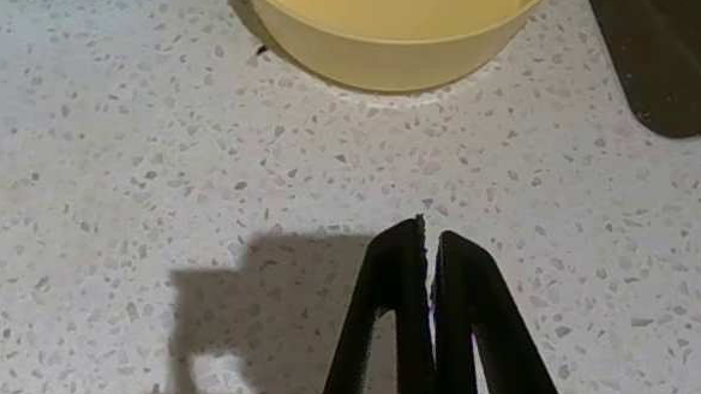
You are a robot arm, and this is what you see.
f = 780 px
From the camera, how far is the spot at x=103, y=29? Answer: 11.3 inches from the camera.
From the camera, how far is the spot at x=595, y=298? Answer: 9.9 inches from the camera.
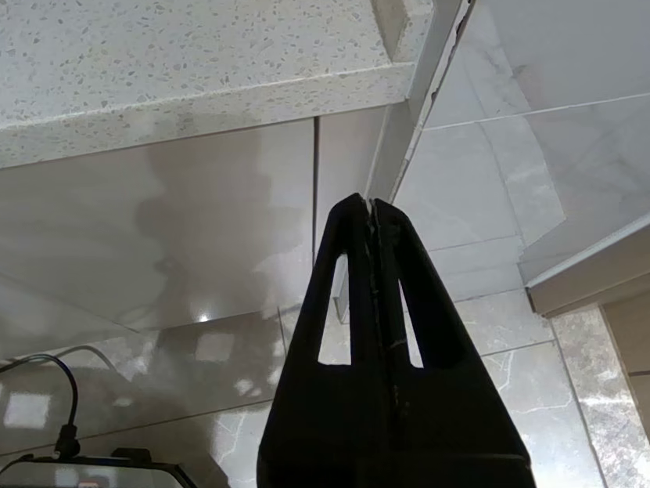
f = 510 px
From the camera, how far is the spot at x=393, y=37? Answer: 11.2 inches from the camera.
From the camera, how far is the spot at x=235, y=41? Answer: 11.8 inches from the camera.
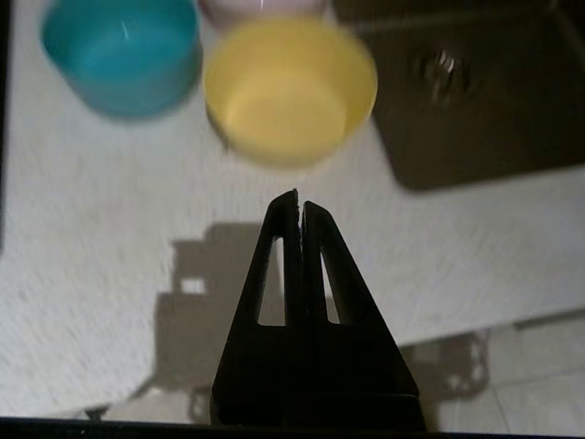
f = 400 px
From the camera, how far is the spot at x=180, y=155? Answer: 11.4 inches from the camera.
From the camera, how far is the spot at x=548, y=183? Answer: 12.4 inches from the camera.
